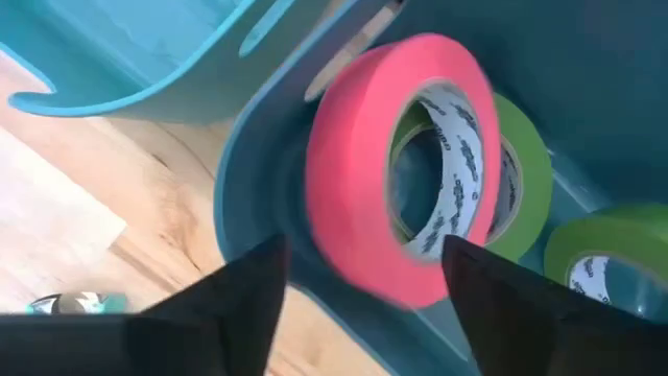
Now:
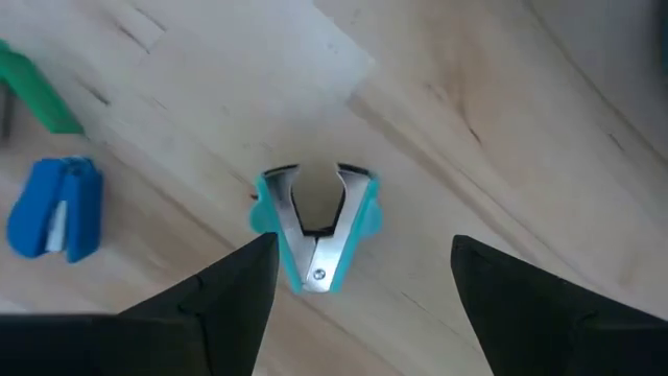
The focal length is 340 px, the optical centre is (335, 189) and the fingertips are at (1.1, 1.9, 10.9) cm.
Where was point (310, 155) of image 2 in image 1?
[87, 285]
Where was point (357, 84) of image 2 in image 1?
[116, 238]
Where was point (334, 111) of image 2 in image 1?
[102, 257]
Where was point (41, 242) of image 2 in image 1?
out of view
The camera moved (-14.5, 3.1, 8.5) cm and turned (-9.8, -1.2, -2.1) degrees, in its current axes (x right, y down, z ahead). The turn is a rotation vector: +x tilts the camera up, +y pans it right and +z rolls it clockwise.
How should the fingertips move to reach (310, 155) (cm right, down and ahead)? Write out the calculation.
Same point in image 1: (87, 285)
Lens distortion: small
With the camera's turn undone = (87, 285) rotated by (9.8, 1.2, 2.1) degrees = (103, 215)
Shift in x = 103 - 310 = -207 px
Pixels from centre = 103 - 335 = -232 px
Depth = (focal length * move right - pixels from centre * move ahead) / shift = (340 * (-14.5) - (-232) * 8.5) / (-207) = (-4930 - (-1972)) / (-207) = -2958 / (-207) = 14.3 cm
Right of the camera = (x - centre x) * depth / focal length = (310 - 335) * 14.3 / 340 = -1.1 cm
Down from the camera = (y - centre y) * depth / focal length = (155 - 189) * 14.3 / 340 = -1.4 cm
Offset = (right, down, depth) - fingertips = (-1.1, -1.4, 14.3) - (1.1, 1.9, 10.9) = (-2.2, -3.3, 3.4) cm
Would closing now pinch that exact spot? no
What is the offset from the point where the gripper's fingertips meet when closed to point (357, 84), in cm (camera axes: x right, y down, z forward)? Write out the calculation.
Same point in image 1: (116, 238)
Lens distortion: small
With the camera's turn undone = (116, 238) rotated by (9.8, 1.2, 2.1) degrees = (127, 172)
Shift in x = 127 - 357 = -230 px
Pixels from centre = 127 - 335 = -208 px
Depth = (focal length * move right - pixels from centre * move ahead) / shift = (340 * (-14.5) - (-208) * 8.5) / (-230) = (-4930 - (-1768)) / (-230) = -3162 / (-230) = 13.7 cm
Right of the camera = (x - centre x) * depth / focal length = (357 - 335) * 13.7 / 340 = 0.9 cm
Down from the camera = (y - centre y) * depth / focal length = (84 - 189) * 13.7 / 340 = -4.2 cm
Offset = (right, down, depth) - fingertips = (0.9, -4.2, 13.7) - (1.1, 1.9, 10.9) = (-0.2, -6.1, 2.8) cm
Would closing now pinch that exact spot? no
